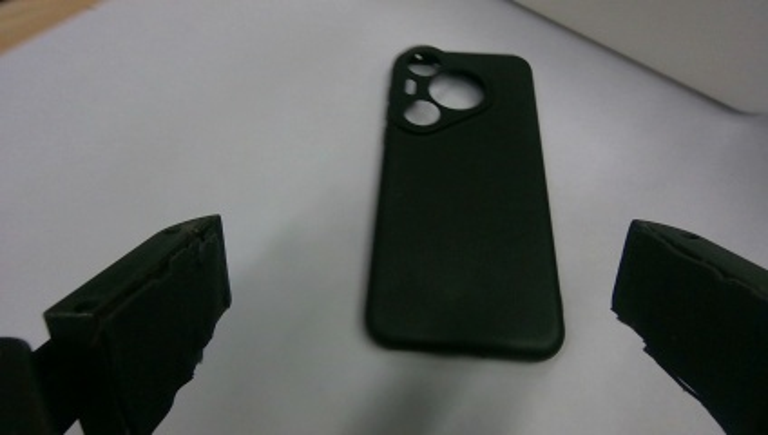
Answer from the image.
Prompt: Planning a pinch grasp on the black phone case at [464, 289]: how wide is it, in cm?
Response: It measures about 7.5 cm.

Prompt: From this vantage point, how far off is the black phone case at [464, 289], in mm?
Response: Around 157 mm.

